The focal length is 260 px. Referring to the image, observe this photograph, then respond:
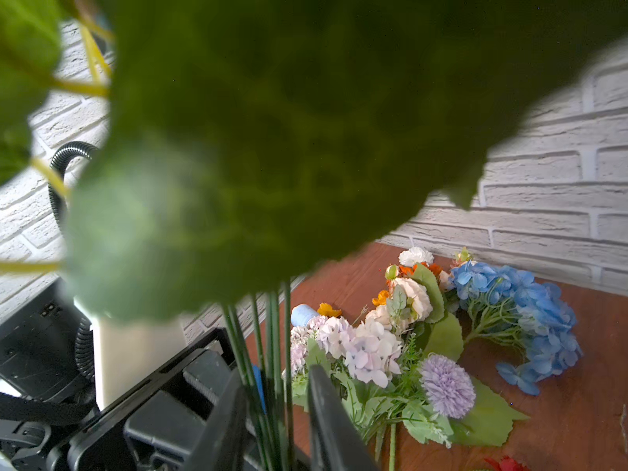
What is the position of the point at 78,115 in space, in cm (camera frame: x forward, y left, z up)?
(50.1, 50.9, 24.4)

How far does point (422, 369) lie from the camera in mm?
371

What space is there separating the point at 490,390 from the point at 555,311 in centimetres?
13.4

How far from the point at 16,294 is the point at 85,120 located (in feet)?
1.252

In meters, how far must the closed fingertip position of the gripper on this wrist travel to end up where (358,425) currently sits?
0.352

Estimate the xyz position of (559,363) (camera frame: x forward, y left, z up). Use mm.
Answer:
(381, -302, -148)

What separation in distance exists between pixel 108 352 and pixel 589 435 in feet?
1.637

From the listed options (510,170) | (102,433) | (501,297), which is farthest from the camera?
(510,170)

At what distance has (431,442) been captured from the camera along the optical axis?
1.314 feet

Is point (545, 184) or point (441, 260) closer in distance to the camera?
point (545, 184)

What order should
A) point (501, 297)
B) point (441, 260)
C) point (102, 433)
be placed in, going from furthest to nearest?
point (441, 260)
point (501, 297)
point (102, 433)

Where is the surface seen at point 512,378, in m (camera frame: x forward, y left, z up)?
(0.420, -0.275, -0.188)

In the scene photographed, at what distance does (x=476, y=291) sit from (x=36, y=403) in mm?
511

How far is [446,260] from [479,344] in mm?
211

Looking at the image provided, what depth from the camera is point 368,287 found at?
686mm

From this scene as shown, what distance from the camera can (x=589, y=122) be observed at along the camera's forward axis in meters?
0.383

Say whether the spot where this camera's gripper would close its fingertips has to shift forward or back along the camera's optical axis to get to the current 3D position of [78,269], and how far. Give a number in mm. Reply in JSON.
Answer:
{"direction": "back", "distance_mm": 46}

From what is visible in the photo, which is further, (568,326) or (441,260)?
(441,260)

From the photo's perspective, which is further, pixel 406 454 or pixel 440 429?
pixel 406 454

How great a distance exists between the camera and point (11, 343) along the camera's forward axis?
130 mm

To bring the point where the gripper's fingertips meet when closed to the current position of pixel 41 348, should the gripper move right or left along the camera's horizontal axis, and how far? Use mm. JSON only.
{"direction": "left", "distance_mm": 151}

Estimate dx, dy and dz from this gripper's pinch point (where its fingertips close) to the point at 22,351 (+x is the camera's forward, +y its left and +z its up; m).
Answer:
(0.039, 0.156, -0.015)

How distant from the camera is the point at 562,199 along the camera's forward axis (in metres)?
0.456

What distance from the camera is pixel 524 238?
0.532 m

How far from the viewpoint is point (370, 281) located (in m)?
0.703

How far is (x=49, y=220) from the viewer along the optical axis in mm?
495

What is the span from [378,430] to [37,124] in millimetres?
821
